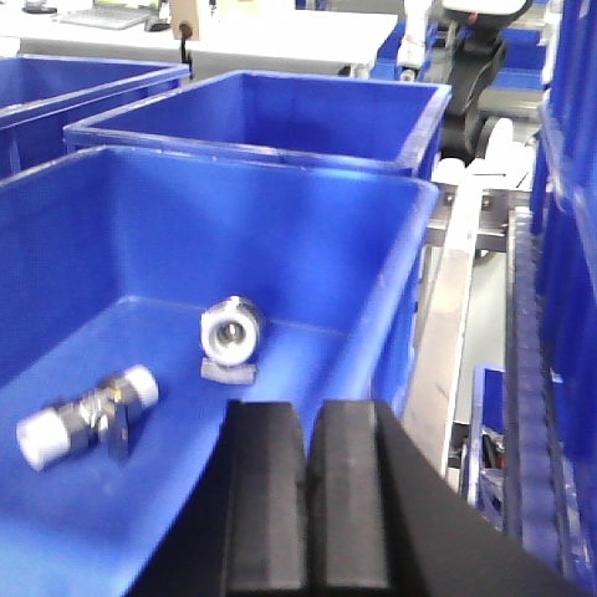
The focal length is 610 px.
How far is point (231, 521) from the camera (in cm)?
8.2
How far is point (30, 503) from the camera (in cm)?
39.6
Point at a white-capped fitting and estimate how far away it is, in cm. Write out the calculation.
Pixel: (42, 438)
Endpoints: (21, 450), (65, 427)
Span in pixels = sqrt((65 - 21)^2 + (450 - 427)^2) = 50 px
Real span ≈ 3.2 cm
Depth = focal length * real span / span in pixels = 610 * 3.2 / 50 = 39.0 cm
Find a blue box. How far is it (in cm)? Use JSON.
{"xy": [76, 270], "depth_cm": 55.4}
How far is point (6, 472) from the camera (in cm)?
41.8
